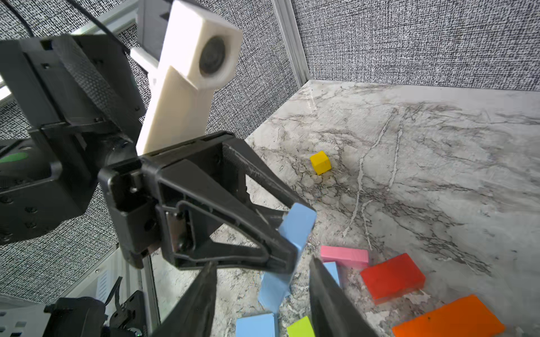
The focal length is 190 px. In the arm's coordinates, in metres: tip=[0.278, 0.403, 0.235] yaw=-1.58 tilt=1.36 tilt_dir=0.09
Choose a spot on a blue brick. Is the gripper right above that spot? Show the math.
Blue brick: at (259, 325)
Spot straight below the gripper: (268, 275)
Gap right in the picture: about -0.102 m
Gap up in the picture: about 0.025 m (measured parallel to the ground, though from here the point appears below the landing spot)
Picture right, in the arm's axes = (cos(yaw), sin(yaw)) = (cos(-1.58), sin(-1.58)) = (-0.009, -1.000)
Picture up, in the arm's axes = (-sin(yaw), cos(yaw)) = (1.000, -0.009)
Move = gap right * picture right + gap up * picture up = -0.102 * (-0.009, -1.000) + 0.025 * (1.000, -0.009) = (0.026, 0.102) m
Target = tip + move = (0.278, 0.403) + (0.026, 0.102) = (0.304, 0.505) m
Length of the move = sqrt(0.026^2 + 0.102^2) = 0.105 m
Lined up (within 0.02 m)? 0.105 >= 0.02, so no
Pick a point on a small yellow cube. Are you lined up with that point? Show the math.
Small yellow cube: at (319, 158)
Spot straight below the gripper: (268, 275)
Gap right in the picture: about 0.043 m
Gap up in the picture: about 0.271 m
Picture right, in the arm's axes = (cos(yaw), sin(yaw)) = (cos(-1.58), sin(-1.58)) = (-0.009, -1.000)
Picture up, in the arm's axes = (-sin(yaw), cos(yaw)) = (1.000, -0.009)
Move = gap right * picture right + gap up * picture up = 0.043 * (-0.009, -1.000) + 0.271 * (1.000, -0.009) = (0.271, -0.045) m
Target = tip + move = (0.278, 0.403) + (0.271, -0.045) = (0.549, 0.358) m
Length of the move = sqrt(0.271^2 + (-0.045)^2) = 0.275 m
Lined up (within 0.02 m)? 0.275 >= 0.02, so no
